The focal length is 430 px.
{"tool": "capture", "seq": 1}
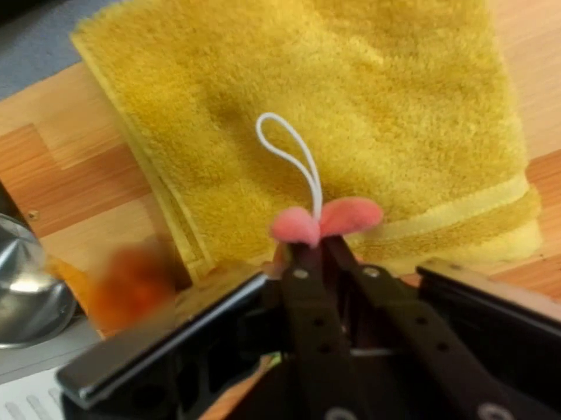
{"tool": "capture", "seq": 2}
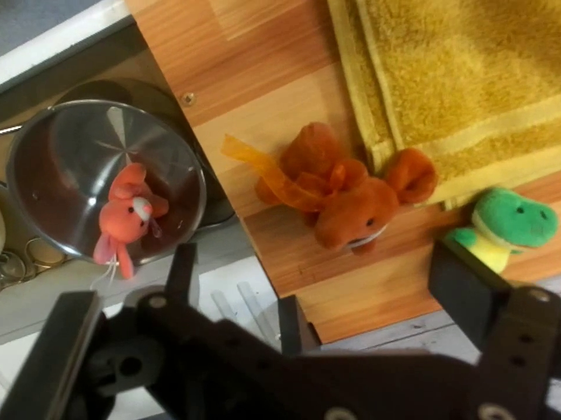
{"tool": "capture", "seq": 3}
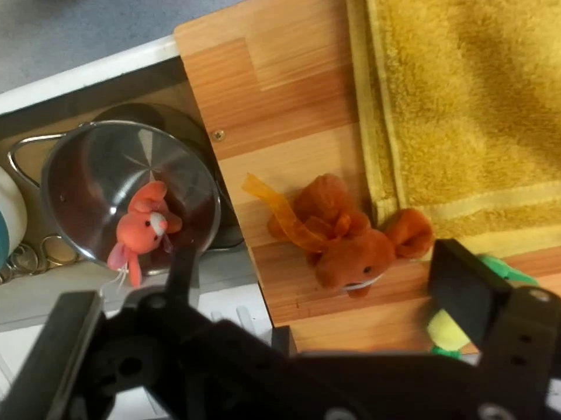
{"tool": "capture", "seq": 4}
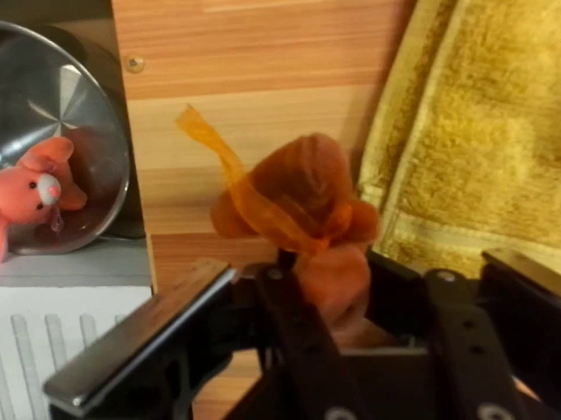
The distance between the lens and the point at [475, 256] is 17.5 cm.
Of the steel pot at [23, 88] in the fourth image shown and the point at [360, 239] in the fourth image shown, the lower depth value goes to the point at [360, 239] in the fourth image shown.
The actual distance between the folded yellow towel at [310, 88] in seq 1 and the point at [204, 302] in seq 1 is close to 12.8 cm.
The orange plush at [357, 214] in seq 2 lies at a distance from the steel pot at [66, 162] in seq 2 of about 22.7 cm.
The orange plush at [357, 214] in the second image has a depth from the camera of 20.1 cm.
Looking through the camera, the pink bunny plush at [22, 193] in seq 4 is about 23.5 cm away.
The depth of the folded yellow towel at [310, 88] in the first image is 20.2 cm.
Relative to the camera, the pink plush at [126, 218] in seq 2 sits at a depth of 30.1 cm.
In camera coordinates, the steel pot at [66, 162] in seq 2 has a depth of 30.9 cm.
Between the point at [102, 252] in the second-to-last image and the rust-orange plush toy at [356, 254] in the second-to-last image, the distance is 20.8 cm.
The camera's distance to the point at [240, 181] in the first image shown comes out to 22.4 cm.
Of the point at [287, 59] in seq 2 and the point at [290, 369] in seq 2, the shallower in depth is the point at [290, 369] in seq 2.
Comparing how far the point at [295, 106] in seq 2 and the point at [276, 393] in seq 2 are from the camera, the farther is the point at [295, 106] in seq 2.
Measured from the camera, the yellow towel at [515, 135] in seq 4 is 16.2 cm away.
